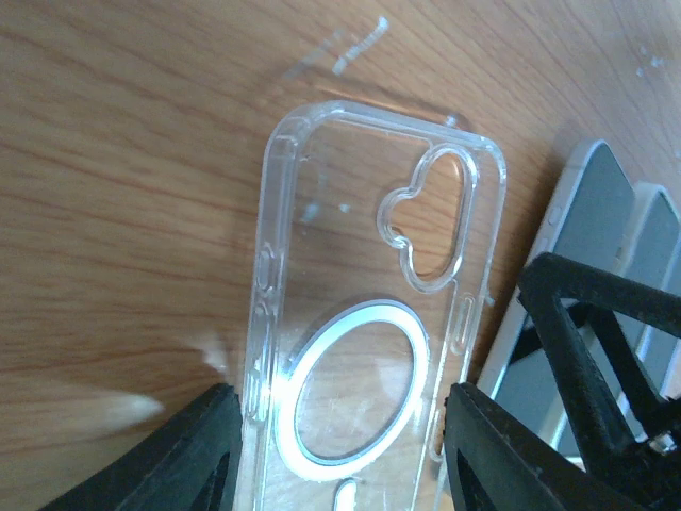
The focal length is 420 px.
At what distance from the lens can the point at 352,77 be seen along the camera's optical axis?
0.321 ft

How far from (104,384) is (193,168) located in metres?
0.045

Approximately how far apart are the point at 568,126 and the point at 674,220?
12.4 cm

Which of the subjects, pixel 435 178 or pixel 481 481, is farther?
pixel 435 178

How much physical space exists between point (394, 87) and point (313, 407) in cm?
8.7

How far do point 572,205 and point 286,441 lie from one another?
13.0cm

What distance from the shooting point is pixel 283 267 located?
0.098 m

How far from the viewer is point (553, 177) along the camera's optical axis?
166 mm

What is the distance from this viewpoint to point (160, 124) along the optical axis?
0.075m

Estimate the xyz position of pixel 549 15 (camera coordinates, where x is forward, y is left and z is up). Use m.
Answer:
(0.140, -0.072, 0.082)

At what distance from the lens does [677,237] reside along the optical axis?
245mm

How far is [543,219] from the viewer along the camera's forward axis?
0.168 meters

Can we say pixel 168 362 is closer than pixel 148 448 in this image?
No

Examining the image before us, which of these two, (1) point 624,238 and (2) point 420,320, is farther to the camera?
(1) point 624,238

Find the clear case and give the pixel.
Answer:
(351, 245)

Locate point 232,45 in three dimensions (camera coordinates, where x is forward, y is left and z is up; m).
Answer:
(0.080, 0.020, 0.041)

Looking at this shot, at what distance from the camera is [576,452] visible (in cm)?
22.0

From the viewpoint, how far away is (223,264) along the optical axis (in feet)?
0.291
